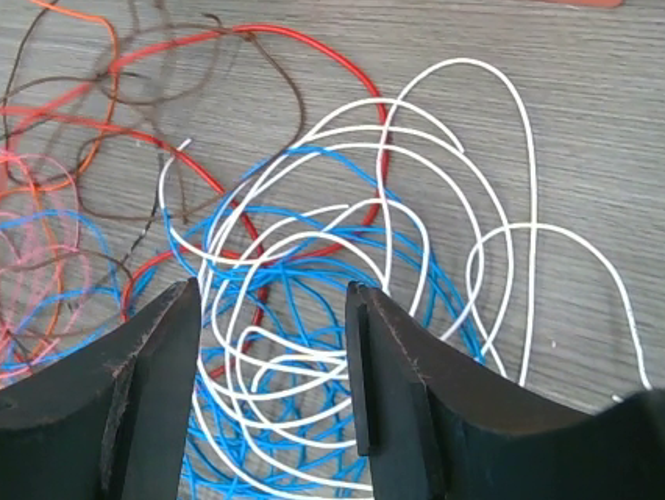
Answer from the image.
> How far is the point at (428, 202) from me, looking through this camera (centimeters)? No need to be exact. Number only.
28
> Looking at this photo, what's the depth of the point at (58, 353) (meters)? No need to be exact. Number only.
0.33
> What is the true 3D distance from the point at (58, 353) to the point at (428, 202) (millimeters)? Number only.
219
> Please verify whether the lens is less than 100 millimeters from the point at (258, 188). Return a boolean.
False
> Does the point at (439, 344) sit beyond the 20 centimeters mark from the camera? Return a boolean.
False
